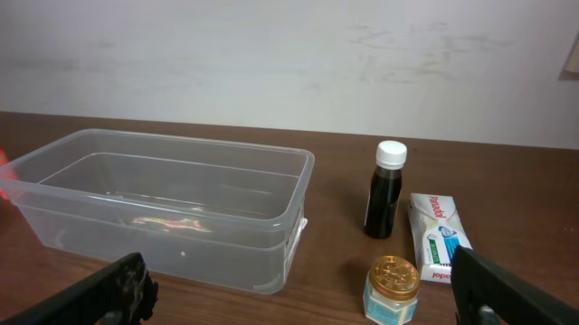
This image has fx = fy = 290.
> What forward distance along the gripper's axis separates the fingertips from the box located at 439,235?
About 17.5 centimetres.
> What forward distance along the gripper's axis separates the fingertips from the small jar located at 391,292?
About 9.1 centimetres.
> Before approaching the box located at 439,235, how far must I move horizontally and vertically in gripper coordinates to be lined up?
Right by 15.8 centimetres and down by 12.6 centimetres.
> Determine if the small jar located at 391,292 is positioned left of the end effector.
No.
